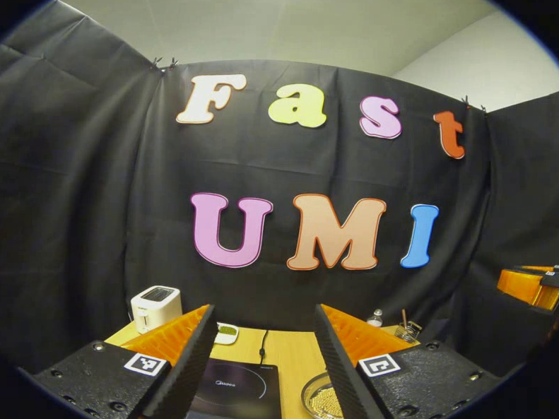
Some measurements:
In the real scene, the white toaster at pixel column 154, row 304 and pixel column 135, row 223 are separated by 410 millimetres, point to point.
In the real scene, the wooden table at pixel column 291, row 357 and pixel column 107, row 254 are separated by 813 millimetres, point to point.
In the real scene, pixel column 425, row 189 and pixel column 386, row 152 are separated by 247 millimetres, point to point.
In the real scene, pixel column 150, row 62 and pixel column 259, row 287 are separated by 1425 millimetres, point to point.
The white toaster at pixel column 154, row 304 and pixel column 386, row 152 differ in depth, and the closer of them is the white toaster at pixel column 154, row 304.
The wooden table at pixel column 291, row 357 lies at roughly 614 millimetres from the camera.
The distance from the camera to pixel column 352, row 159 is 812 millimetres.
